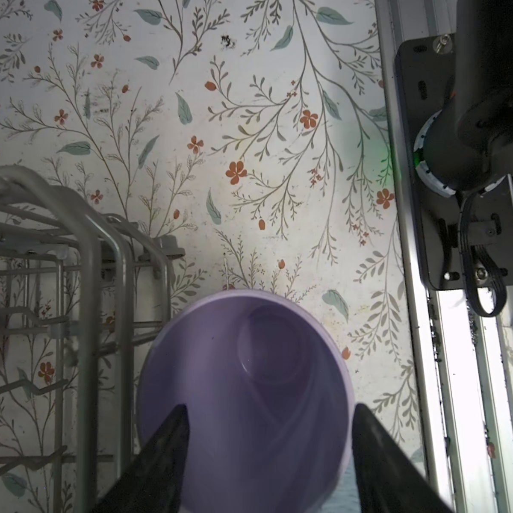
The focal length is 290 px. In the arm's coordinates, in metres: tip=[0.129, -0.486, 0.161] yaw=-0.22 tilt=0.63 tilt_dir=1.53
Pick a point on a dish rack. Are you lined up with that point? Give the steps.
Dish rack: pixel (96, 237)
Spot straight below the gripper: (289, 351)
Gap right in the image ≈ -0.057 m
Gap up in the image ≈ 0.058 m
Image right, in the arm's axes = (cos(yaw), sin(yaw)) = (cos(-0.22), sin(-0.22)) = (0.976, -0.218)
Image up, in the arm's axes = (-sin(yaw), cos(yaw)) = (0.218, 0.976)
Move = gap right * image right + gap up * image up = -0.057 * (0.976, -0.218) + 0.058 * (0.218, 0.976) = (-0.043, 0.069) m
New position = tip + move = (0.129, -0.486) + (-0.043, 0.069) = (0.086, -0.417) m
Distance to move = sqrt((-0.043)^2 + 0.069^2) = 0.081 m
Lined up (within 0.02 m)? 0.081 >= 0.02, so no
